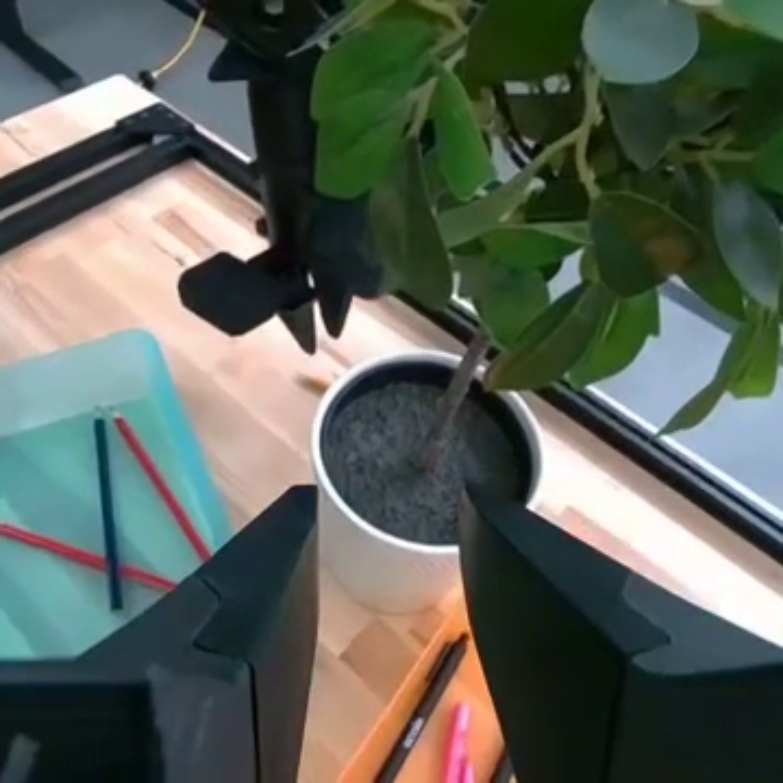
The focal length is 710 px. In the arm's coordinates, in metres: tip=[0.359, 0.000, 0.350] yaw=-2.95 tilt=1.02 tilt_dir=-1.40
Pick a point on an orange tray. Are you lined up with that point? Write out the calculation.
Orange tray: pixel (412, 679)
Going straight down, the gripper lands: below the picture
Gap right in the picture: about 0.048 m
Gap up in the picture: about 0.072 m
Picture right, in the arm's axes = (cos(yaw), sin(yaw)) = (cos(-2.95), sin(-2.95)) = (-0.982, -0.190)
Picture up, in the arm's axes = (-sin(yaw), cos(yaw)) = (0.190, -0.982)
Move = gap right * picture right + gap up * picture up = 0.048 * (-0.982, -0.190) + 0.072 * (0.190, -0.982) = (-0.033, -0.080) m
Target = tip + move = (0.359, 0.000) + (-0.033, -0.080) = (0.326, -0.080) m
Length of the move = sqrt((-0.033)^2 + (-0.080)^2) = 0.087 m
Lined up (within 0.02 m)? 0.087 >= 0.02, so no
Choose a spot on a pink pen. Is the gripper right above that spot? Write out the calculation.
Pink pen: pixel (455, 742)
Going straight down, the gripper lands: below the picture
Gap right in the picture: about 0.074 m
Gap up in the picture: about 0.041 m
Picture right, in the arm's axes = (cos(yaw), sin(yaw)) = (cos(-2.95), sin(-2.95)) = (-0.982, -0.190)
Picture up, in the arm's axes = (-sin(yaw), cos(yaw)) = (0.190, -0.982)
Move = gap right * picture right + gap up * picture up = 0.074 * (-0.982, -0.190) + 0.041 * (0.190, -0.982) = (-0.065, -0.054) m
Target = tip + move = (0.359, 0.000) + (-0.065, -0.054) = (0.294, -0.054) m
Length of the move = sqrt((-0.065)^2 + (-0.054)^2) = 0.085 m
Lined up (within 0.02 m)? 0.085 >= 0.02, so no
